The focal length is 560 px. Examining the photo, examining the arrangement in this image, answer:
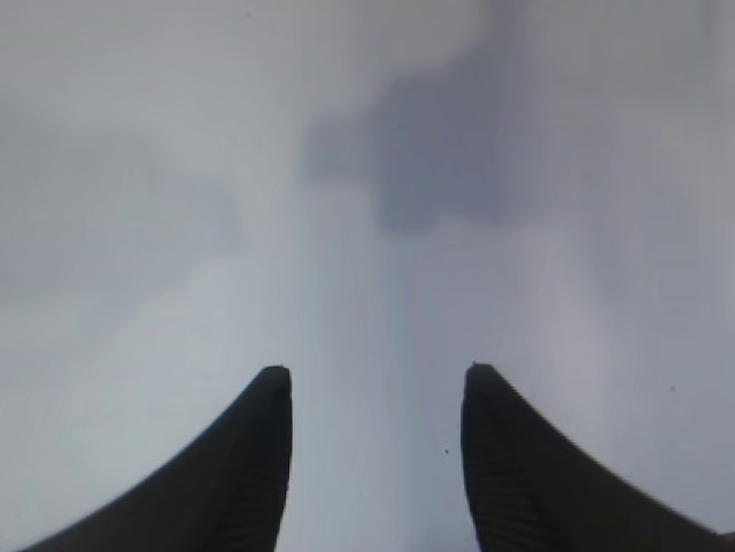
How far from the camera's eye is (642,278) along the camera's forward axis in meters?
0.254

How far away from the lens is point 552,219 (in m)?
0.247

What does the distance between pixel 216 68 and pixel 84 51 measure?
5.0cm

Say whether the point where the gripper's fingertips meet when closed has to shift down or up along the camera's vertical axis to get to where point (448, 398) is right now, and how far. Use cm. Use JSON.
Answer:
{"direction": "down", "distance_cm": 3.0}

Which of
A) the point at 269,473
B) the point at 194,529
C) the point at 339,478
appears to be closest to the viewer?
the point at 194,529

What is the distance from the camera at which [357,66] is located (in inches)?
9.14

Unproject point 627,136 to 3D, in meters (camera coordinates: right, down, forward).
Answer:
(0.113, -0.052, 0.248)

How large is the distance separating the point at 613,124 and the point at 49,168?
23.3 cm

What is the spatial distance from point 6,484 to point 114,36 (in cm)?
18.4

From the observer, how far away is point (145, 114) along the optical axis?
22.4 centimetres

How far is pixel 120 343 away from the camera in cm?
23.1

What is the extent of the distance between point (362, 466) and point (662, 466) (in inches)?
5.47

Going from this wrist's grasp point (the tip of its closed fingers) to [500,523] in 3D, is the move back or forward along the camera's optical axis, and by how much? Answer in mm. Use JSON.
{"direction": "back", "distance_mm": 27}

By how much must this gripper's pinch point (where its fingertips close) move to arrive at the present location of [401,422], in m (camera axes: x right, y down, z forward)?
(0.012, 0.041, 0.126)

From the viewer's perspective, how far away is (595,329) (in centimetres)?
25.3

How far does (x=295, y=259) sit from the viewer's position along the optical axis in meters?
0.236

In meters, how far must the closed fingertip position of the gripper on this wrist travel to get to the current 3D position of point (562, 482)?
0.051

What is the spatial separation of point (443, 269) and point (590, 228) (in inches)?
2.67

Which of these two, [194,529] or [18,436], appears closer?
[194,529]

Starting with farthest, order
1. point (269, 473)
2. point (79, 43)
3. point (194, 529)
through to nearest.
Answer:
1. point (79, 43)
2. point (269, 473)
3. point (194, 529)

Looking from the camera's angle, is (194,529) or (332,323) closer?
(194,529)

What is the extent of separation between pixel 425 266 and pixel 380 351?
0.136 ft

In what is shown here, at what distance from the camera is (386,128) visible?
23.6 cm

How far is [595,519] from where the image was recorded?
0.067 m

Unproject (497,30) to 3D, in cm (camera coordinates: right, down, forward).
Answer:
(5.4, -9.4, 23.7)

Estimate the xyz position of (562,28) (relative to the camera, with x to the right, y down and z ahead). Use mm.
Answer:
(82, -96, 240)

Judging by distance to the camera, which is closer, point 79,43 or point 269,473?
point 269,473
